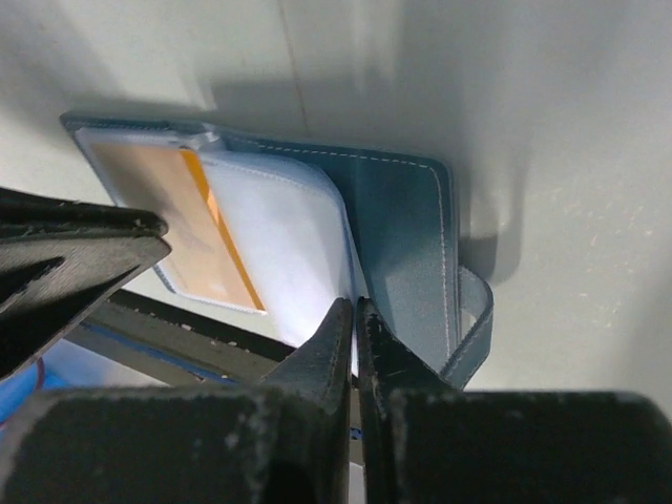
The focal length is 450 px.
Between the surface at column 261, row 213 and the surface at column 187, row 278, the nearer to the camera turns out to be the surface at column 261, row 213.
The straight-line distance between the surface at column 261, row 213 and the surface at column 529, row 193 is 8.7 centimetres.
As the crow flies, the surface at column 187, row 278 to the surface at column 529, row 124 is 17.3 centimetres.
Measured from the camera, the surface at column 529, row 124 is 10.1 centimetres away.
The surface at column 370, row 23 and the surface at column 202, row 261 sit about 13.4 centimetres from each other.
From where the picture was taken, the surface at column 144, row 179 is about 17.7 centimetres away.
